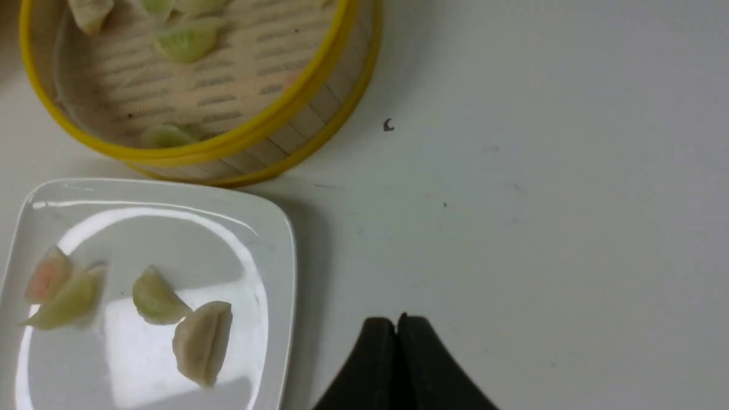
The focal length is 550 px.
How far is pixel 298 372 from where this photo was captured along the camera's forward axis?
380 millimetres

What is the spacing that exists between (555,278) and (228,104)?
0.837 feet

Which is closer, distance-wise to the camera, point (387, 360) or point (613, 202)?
point (387, 360)

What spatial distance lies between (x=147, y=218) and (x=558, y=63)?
319mm

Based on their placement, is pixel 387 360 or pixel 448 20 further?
pixel 448 20

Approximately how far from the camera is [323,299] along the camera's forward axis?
1.267 ft

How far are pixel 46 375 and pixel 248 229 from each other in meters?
0.20

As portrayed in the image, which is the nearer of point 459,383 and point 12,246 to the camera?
point 459,383

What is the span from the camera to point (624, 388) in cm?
33.8

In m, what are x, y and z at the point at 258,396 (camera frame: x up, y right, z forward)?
(-0.129, -0.071, 0.369)

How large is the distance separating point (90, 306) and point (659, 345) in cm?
39.7

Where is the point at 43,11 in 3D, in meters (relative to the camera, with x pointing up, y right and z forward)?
(0.147, -0.244, 0.420)

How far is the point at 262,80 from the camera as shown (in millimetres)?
391

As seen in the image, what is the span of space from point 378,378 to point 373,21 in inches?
13.52

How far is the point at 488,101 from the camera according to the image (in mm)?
390

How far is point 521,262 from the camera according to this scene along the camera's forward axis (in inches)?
14.34

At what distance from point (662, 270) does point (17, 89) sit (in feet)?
1.70

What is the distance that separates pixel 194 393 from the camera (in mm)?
383

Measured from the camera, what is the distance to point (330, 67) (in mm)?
338

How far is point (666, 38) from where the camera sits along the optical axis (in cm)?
37.4

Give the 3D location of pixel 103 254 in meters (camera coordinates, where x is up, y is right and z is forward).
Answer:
(-0.038, -0.199, 0.419)
